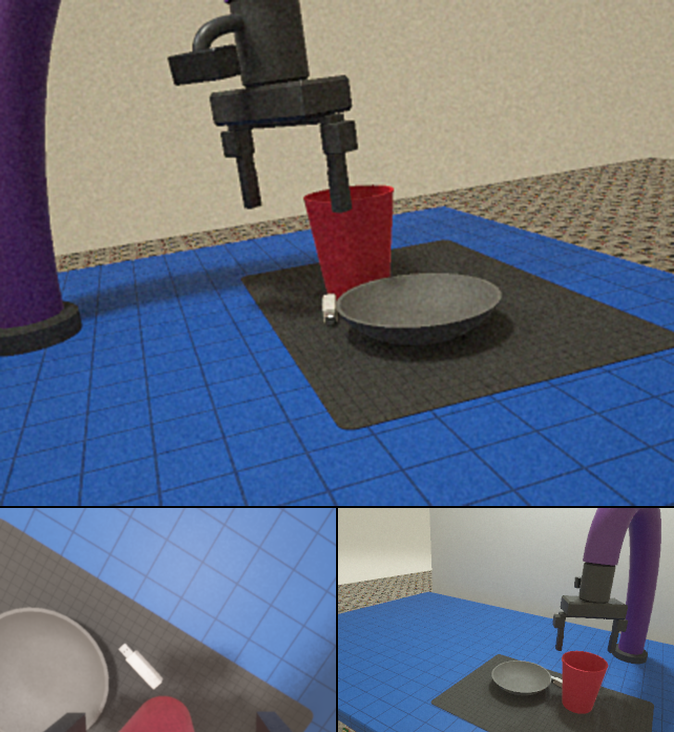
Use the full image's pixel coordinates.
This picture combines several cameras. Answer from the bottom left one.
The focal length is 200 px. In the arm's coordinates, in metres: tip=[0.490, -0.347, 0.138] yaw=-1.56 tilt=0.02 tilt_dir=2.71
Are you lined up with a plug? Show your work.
Plug: pixel (141, 666)
Where the gripper would land: (179, 674)
Offset right in the picture ≈ -0.037 m
Offset up in the picture ≈ 0.012 m
Picture right, in the arm's axes = (cos(yaw), sin(yaw)) = (cos(-1.56), sin(-1.56)) = (0.011, -1.000)
Picture up, in the arm's axes = (-sin(yaw), cos(yaw)) = (1.000, 0.011)
Move = offset right · picture right + offset up · picture up = -0.037 · (0.011, -1.000) + 0.012 · (1.000, 0.011) = (0.012, 0.037) m
Target = tip + move = (0.490, -0.347) + (0.012, 0.037) = (0.502, -0.310) m
Length of the move = √(0.012² + 0.037²) = 0.039 m
Lined up (within 0.02 m)? 0.039 ≥ 0.02, so no
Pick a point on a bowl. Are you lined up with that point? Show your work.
Bowl: pixel (34, 672)
Where the gripper would land: (179, 674)
Offset right in the picture ≈ -0.146 m
Offset up in the picture ≈ 0.003 m
Picture right, in the arm's axes = (cos(yaw), sin(yaw)) = (cos(-1.56), sin(-1.56)) = (0.011, -1.000)
Picture up, in the arm's axes = (-sin(yaw), cos(yaw)) = (1.000, 0.011)
Move = offset right · picture right + offset up · picture up = -0.146 · (0.011, -1.000) + 0.003 · (1.000, 0.011) = (0.001, 0.146) m
Target = tip + move = (0.490, -0.347) + (0.001, 0.146) = (0.491, -0.201) m
Length of the move = √(0.001² + 0.146²) = 0.146 m
Lined up (within 0.02 m)? 0.146 ≥ 0.02, so no
